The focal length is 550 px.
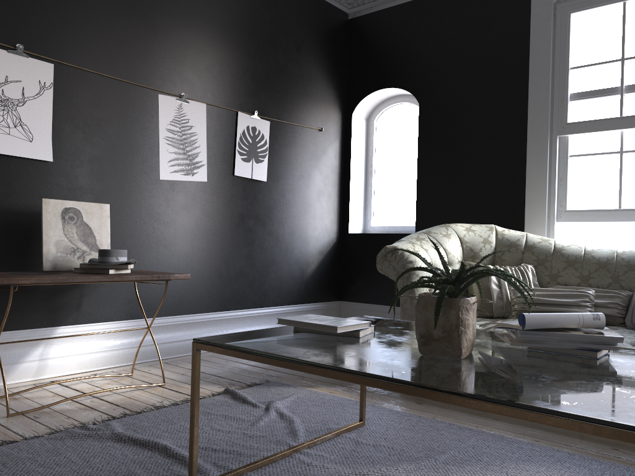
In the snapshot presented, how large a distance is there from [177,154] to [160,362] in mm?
1727

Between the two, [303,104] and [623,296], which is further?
[303,104]

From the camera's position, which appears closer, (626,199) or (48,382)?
(48,382)

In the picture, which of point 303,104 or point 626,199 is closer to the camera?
point 626,199

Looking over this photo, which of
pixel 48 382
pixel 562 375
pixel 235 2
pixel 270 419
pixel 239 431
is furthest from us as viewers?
pixel 235 2

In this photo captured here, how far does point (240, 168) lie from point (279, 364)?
3428 millimetres

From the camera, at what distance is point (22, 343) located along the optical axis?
350 centimetres

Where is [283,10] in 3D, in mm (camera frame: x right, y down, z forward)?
(-332, -2300, 5307)

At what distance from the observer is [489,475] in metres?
2.21

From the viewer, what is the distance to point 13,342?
9.73ft

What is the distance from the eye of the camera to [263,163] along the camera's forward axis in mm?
5130

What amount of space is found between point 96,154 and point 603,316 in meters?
3.34

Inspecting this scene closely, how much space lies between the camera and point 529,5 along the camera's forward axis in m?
4.86

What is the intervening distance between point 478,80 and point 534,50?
23.2 inches

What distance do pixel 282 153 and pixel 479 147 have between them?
1861 millimetres

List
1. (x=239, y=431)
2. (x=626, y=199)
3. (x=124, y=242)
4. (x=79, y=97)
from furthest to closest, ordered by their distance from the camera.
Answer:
(x=626, y=199) > (x=124, y=242) > (x=79, y=97) > (x=239, y=431)

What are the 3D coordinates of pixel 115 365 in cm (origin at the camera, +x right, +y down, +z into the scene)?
(-146, 84, 398)

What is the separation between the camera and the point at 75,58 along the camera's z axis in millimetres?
3739

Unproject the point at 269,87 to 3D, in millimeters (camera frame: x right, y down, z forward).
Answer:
(-453, -1522, 5184)

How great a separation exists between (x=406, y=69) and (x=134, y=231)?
10.6 feet

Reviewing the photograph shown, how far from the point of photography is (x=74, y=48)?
373cm

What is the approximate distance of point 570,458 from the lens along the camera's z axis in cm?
243

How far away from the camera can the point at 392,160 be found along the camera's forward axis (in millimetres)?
6123
